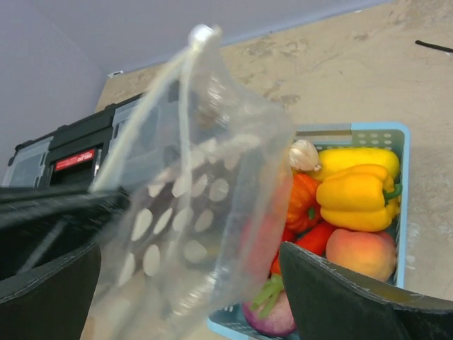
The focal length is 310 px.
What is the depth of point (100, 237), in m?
0.176
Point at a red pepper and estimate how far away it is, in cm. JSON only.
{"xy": [312, 242], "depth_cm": 39.7}
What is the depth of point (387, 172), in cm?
34.8
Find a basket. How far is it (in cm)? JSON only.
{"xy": [385, 134], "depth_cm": 38.5}
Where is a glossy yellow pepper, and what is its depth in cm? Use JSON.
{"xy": [357, 197], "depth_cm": 34.3}
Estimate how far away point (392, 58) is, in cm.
49.9
